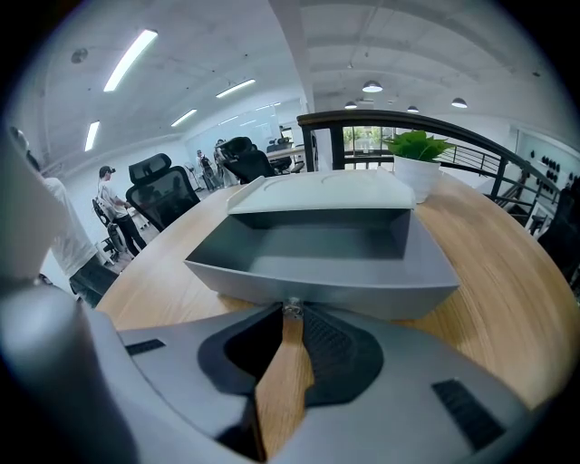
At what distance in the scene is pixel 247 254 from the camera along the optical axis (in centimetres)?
20.5

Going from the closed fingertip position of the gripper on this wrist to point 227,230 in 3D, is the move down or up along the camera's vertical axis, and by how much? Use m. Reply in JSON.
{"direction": "up", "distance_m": 0.062}

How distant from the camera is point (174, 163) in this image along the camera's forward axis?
12.464 feet

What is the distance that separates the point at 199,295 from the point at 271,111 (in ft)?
18.135

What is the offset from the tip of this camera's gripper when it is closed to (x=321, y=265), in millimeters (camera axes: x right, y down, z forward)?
(44, -17, 58)

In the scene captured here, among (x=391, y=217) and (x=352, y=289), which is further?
(x=391, y=217)

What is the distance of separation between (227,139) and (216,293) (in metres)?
5.705

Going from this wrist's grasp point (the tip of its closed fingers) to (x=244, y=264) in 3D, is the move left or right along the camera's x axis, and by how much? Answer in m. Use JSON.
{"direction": "left", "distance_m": 0.061}

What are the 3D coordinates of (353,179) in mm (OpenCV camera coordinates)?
(101, -92, 200)

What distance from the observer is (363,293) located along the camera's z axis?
0.097 meters

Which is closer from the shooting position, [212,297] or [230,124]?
[212,297]

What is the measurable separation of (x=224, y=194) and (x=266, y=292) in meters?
0.595

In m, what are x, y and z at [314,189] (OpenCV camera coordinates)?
(0.034, -0.069, 0.192)

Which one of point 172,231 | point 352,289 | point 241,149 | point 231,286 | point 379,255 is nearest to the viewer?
point 352,289

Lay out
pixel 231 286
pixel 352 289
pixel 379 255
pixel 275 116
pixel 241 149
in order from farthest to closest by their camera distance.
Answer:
pixel 275 116, pixel 241 149, pixel 379 255, pixel 231 286, pixel 352 289

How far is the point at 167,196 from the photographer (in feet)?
2.664

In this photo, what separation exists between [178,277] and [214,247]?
0.412 ft

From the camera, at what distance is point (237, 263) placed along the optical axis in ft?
0.628

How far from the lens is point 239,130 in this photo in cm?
391.4

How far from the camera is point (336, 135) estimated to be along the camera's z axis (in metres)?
0.559

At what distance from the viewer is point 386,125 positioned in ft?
1.555

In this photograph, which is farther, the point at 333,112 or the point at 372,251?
the point at 333,112

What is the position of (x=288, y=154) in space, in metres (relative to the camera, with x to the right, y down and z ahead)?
(-0.047, -1.419, 2.148)

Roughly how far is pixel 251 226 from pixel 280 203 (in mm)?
91

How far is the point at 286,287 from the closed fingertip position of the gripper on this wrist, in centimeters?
1.2

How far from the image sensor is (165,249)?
11.31 inches

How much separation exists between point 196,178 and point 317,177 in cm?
625.8
